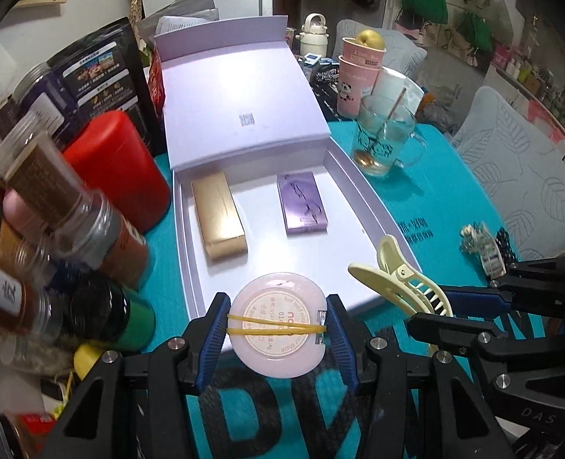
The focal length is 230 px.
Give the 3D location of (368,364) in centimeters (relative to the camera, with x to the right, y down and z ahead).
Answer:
(3.1, 4.7, 6.8)

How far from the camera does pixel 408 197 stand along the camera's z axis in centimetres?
32.7

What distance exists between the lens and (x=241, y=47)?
0.995 ft

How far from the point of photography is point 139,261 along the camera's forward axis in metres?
0.226

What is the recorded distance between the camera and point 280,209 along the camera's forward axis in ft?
0.986

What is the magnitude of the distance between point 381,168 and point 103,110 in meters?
0.419

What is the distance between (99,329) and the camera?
0.141m

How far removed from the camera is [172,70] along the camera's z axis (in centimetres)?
27.7

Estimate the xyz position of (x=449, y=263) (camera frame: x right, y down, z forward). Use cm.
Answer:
(23.8, 4.5, 26.6)

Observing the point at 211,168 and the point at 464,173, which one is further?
the point at 464,173

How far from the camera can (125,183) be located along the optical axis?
0.215m

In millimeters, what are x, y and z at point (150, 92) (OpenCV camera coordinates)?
(-215, -230, 290)

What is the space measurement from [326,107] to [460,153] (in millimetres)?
371

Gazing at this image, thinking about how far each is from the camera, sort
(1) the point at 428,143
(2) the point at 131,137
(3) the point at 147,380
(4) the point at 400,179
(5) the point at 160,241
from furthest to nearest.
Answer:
(1) the point at 428,143, (4) the point at 400,179, (5) the point at 160,241, (2) the point at 131,137, (3) the point at 147,380

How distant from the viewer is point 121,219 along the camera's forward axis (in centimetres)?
20.1

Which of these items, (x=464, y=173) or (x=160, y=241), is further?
(x=464, y=173)

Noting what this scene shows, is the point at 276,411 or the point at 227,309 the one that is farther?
the point at 276,411

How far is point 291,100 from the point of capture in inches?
11.82

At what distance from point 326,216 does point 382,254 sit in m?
0.171

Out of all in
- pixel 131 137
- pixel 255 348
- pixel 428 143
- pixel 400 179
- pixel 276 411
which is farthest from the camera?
pixel 428 143

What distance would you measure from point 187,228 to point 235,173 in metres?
0.100

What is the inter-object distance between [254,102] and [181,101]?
0.104m

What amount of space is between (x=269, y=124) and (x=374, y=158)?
0.524 ft
